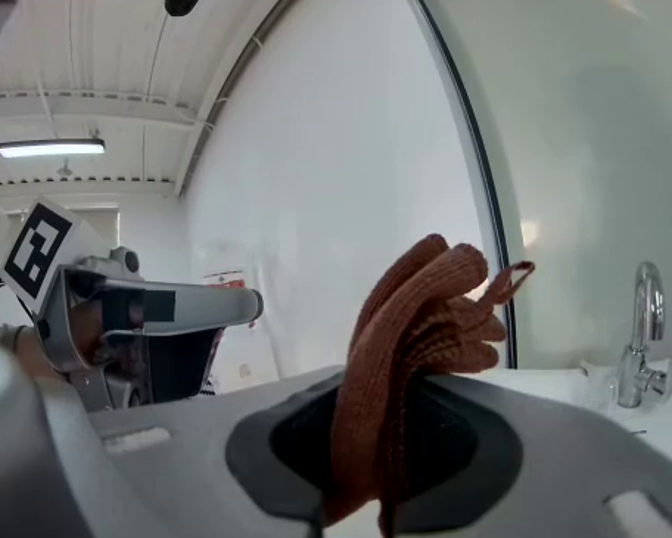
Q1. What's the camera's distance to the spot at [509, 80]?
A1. 386 millimeters

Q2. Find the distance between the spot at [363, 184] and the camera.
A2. 624 millimeters

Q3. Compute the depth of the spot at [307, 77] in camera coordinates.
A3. 803 millimeters

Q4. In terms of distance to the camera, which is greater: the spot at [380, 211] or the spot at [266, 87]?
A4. the spot at [266, 87]

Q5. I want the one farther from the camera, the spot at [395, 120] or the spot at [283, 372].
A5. the spot at [283, 372]

